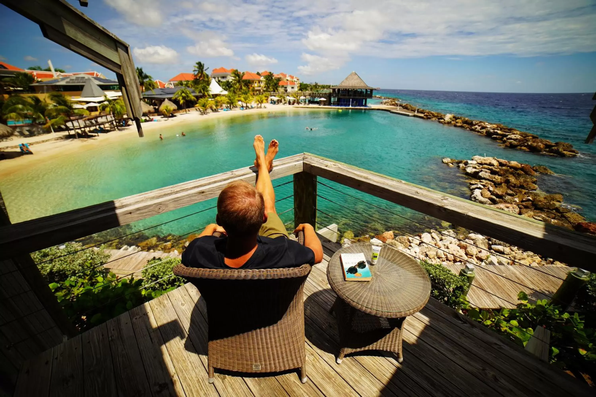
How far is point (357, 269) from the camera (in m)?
1.748
